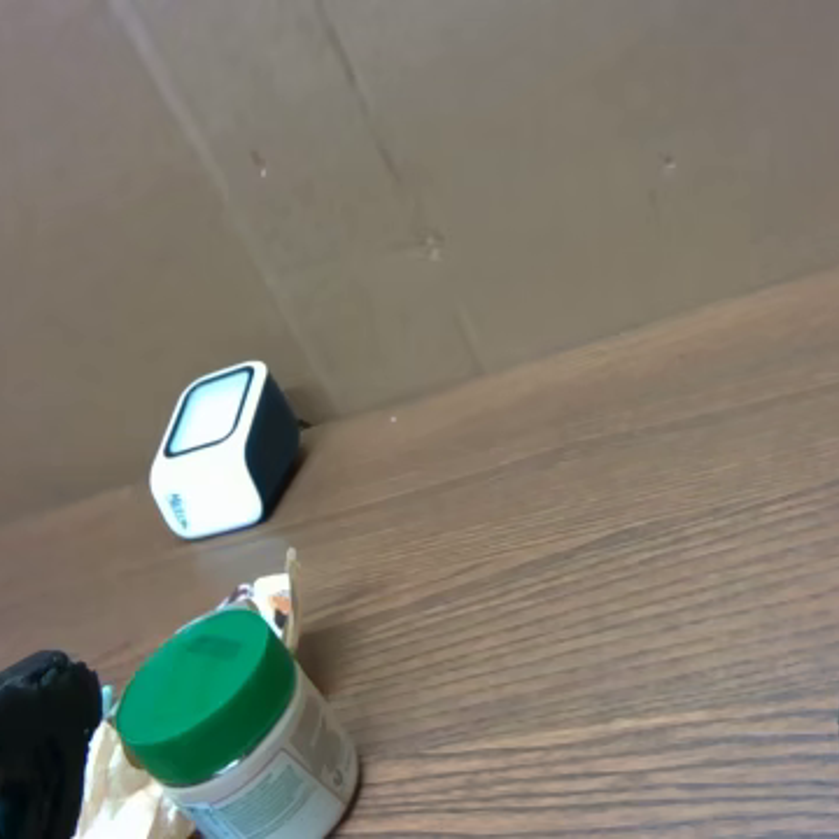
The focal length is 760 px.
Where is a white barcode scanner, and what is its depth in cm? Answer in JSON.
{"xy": [227, 453], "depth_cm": 56.0}
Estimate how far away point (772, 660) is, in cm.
29.6
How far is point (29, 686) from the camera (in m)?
0.08
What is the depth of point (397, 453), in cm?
59.0
